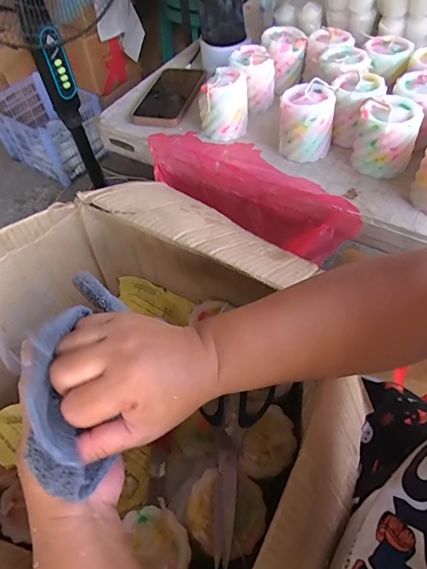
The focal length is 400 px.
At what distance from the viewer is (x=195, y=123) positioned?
61.9 cm

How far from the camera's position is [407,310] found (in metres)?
0.285

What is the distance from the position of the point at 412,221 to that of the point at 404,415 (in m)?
0.264

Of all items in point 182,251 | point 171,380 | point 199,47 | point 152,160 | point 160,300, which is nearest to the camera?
point 171,380

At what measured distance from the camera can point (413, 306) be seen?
0.284 metres

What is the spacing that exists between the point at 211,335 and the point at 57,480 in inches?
5.09

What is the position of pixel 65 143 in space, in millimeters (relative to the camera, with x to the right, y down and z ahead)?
(-623, -595, 1698)

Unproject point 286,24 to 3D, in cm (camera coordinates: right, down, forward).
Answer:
(11.7, -41.5, 64.1)

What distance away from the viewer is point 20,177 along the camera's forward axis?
5.910 ft

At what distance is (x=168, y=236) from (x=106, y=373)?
0.709ft

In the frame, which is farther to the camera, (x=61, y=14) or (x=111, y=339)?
(x=61, y=14)

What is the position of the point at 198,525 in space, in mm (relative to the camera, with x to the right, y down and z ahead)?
(-13, 202, 337)

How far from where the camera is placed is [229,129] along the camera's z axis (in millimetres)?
573

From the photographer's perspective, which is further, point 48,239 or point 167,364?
point 48,239

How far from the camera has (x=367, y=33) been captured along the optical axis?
0.610 metres

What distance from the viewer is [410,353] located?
0.299m

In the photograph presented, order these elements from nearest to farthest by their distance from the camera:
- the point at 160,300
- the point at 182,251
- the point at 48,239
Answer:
the point at 182,251
the point at 48,239
the point at 160,300

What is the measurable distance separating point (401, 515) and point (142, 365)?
0.181 metres

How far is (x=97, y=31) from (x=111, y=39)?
6.9 centimetres

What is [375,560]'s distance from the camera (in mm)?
232

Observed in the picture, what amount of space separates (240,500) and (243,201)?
378 millimetres

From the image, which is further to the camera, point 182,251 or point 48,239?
point 48,239

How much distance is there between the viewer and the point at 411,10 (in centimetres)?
56.2
